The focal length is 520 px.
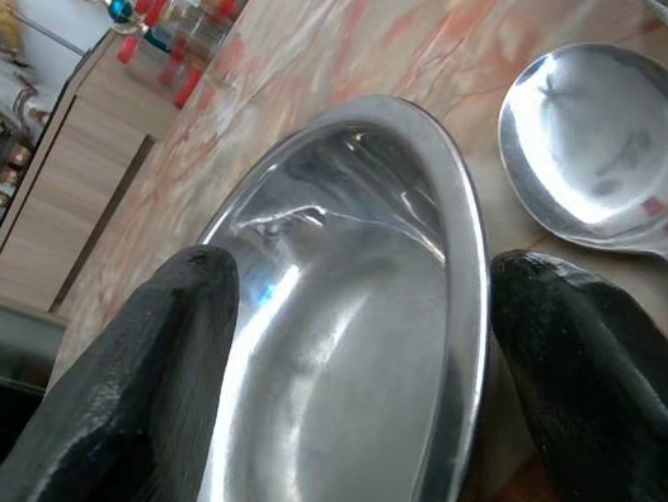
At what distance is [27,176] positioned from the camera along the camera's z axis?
1086 millimetres

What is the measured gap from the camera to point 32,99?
129.3 cm

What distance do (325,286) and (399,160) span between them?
0.217ft

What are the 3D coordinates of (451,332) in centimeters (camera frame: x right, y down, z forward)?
(1.8, 1.3, 8.0)

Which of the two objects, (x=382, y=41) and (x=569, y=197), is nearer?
(x=569, y=197)

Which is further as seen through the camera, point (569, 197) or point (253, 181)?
point (253, 181)

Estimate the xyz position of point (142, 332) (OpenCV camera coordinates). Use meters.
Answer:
(-0.025, 0.011, 0.066)

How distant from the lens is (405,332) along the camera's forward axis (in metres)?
0.150

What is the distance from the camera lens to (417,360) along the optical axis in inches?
5.60

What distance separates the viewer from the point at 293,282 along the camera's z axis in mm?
190

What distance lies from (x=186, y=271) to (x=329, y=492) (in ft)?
0.314

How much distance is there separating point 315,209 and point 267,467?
91 mm

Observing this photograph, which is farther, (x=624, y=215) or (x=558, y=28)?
(x=558, y=28)

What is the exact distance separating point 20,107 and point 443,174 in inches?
58.23

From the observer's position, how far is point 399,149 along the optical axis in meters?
0.125

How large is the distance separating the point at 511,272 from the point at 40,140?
46.84 inches

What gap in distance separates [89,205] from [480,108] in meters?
1.150

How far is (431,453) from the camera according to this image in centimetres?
7.4

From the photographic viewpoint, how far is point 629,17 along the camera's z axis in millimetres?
135

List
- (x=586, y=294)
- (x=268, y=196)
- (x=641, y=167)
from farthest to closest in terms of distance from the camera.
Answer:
(x=268, y=196)
(x=641, y=167)
(x=586, y=294)

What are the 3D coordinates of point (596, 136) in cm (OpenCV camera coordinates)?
(5.7, -2.5, 11.0)

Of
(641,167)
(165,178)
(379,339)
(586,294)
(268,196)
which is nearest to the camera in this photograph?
(586,294)

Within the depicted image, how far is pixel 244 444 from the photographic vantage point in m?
0.187
